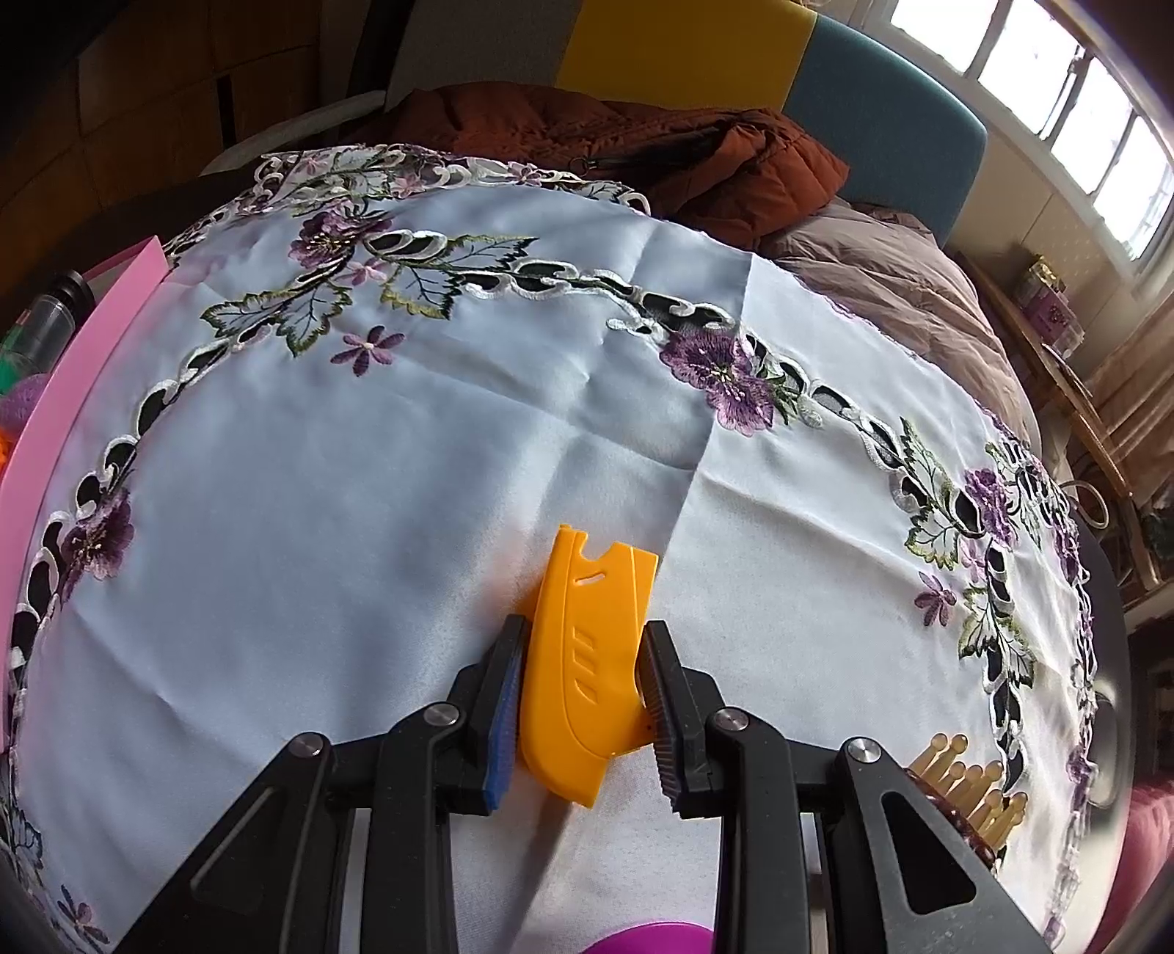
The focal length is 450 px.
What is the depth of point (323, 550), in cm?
11.8
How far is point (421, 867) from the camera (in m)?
0.043
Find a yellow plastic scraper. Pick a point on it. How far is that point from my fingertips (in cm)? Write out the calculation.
Where the fingertips would meet: at (587, 638), depth ≈ 12.9 cm
Yellow plastic scraper: at (585, 713), depth ≈ 9.3 cm
Forward = object depth - fingertip depth = 9.3 - 12.9 = -3.6 cm
Right of the fingertips ≈ -0.1 cm
Down from the fingertips ≈ 0.8 cm
Total distance = sqrt(forward^2 + right^2 + down^2) = sqrt((-3.6)^2 + (-0.1)^2 + 0.8^2) = 3.7 cm
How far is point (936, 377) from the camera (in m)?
0.257
